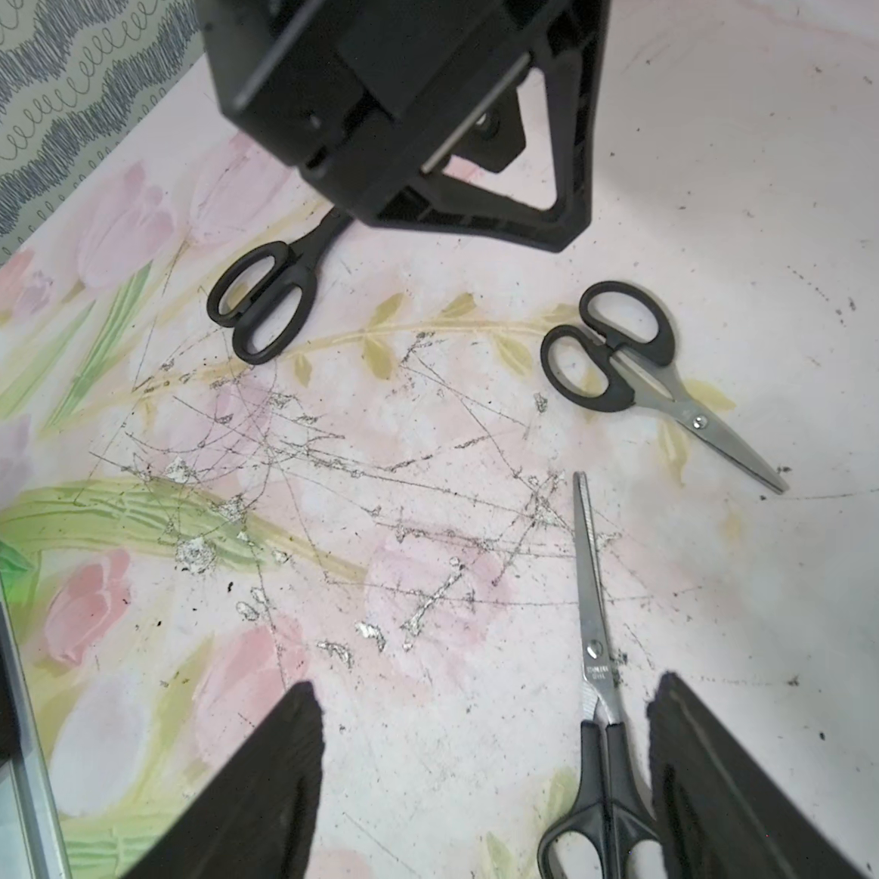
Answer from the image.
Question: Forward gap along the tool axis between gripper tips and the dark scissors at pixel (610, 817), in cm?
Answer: about 4.2 centimeters

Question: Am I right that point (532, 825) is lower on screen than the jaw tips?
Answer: yes

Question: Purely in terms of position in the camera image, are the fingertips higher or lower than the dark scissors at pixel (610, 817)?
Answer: higher

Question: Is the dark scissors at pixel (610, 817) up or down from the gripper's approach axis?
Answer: down

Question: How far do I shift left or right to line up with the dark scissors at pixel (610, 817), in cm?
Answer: right by 4.6 centimeters

